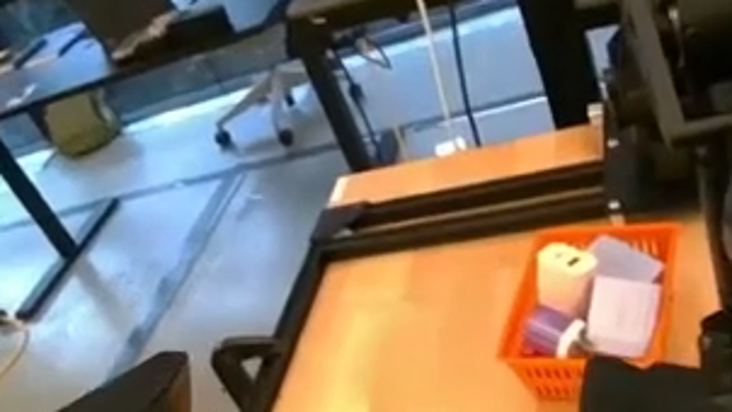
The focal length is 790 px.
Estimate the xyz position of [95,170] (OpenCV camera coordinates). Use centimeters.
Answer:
(-142.0, -18.3, 403.2)

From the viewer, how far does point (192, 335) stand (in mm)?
2448

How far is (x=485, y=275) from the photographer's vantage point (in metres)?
0.762

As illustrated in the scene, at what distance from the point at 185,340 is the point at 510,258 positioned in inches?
72.94

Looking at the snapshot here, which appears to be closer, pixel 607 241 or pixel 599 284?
pixel 599 284

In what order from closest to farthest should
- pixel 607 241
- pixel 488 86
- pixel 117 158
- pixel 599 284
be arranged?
pixel 599 284, pixel 607 241, pixel 488 86, pixel 117 158

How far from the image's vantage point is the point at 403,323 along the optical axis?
29.27 inches

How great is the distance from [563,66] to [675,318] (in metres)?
0.546

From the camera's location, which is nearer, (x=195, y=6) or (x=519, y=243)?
(x=519, y=243)

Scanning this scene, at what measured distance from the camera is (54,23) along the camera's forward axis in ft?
13.312

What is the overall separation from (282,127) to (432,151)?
91.2 centimetres

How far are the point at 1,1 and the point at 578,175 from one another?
3.991m

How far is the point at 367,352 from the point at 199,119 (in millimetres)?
3446

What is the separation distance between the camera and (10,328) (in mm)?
2939

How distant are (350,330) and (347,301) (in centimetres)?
4.6

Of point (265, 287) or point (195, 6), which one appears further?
point (265, 287)

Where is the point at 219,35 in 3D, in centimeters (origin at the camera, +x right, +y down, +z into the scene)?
(-38.5, -44.3, 204.7)

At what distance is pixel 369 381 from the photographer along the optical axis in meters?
0.698

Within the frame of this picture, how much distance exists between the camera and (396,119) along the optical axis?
2983 mm

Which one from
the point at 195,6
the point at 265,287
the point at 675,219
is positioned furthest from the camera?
the point at 265,287

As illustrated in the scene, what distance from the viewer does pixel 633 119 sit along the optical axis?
2.345 feet

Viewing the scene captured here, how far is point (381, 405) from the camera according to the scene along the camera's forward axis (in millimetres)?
665

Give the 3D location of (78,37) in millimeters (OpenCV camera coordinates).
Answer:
(-1014, -592, 2726)
